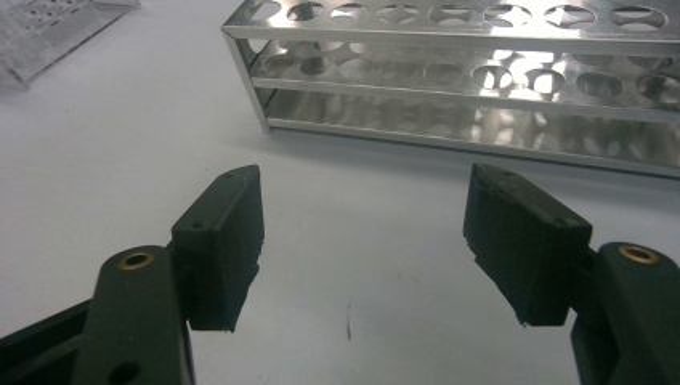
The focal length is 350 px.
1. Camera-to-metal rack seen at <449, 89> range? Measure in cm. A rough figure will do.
17
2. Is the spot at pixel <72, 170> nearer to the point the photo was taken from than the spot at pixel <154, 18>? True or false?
True.
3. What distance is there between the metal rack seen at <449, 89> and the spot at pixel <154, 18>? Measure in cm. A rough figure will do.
34
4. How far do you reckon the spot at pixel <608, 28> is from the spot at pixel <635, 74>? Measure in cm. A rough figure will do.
3
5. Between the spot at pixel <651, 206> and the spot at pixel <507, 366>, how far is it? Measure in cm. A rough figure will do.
11
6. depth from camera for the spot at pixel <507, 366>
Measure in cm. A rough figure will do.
13
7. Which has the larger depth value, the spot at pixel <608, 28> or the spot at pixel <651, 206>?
spot at pixel <651, 206>
